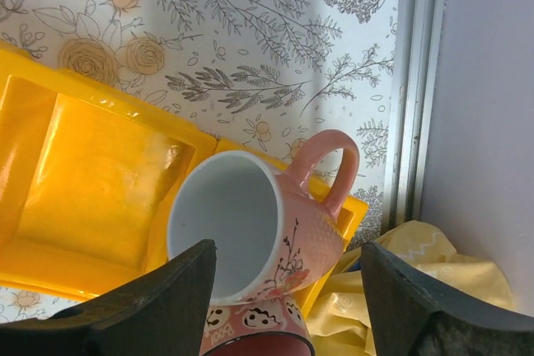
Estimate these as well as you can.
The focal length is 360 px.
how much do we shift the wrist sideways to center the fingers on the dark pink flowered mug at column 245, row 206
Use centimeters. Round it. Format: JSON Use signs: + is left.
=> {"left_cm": 2}
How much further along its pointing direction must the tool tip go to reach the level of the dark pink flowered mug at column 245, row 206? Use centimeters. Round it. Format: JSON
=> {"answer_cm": 4}
